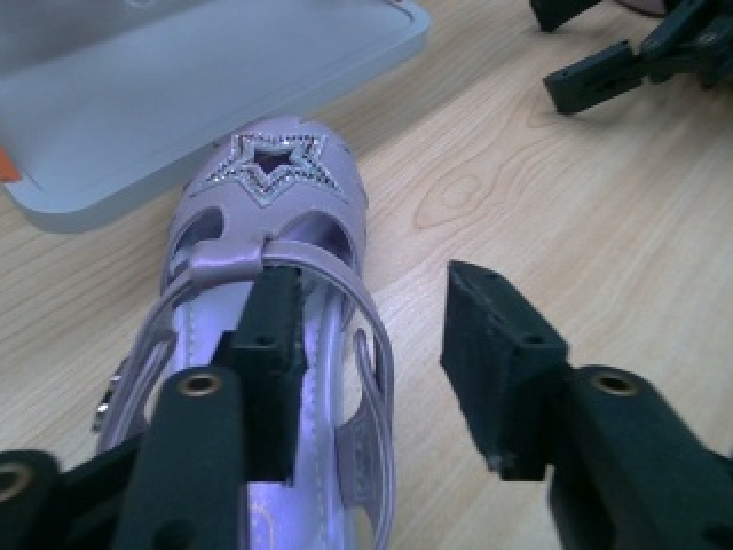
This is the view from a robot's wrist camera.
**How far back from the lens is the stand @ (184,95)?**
22.9cm

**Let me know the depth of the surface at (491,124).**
26.2cm

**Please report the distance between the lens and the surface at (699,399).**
18.8cm

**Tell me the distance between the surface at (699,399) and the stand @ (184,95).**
24.7cm

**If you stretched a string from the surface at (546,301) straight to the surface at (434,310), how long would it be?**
4.7cm

